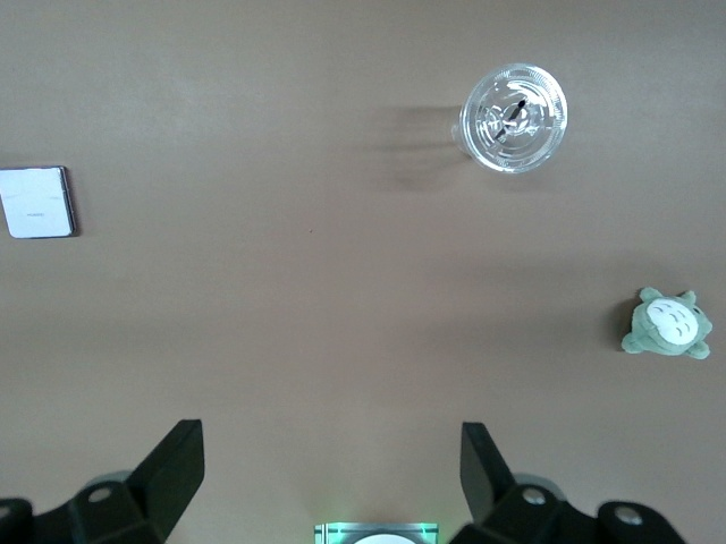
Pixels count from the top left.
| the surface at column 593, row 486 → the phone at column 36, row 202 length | 0.89 m |
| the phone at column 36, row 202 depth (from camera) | 0.54 m |
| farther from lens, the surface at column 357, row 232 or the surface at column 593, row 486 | The surface at column 593, row 486 |
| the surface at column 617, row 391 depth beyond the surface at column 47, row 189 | 0.11 m |
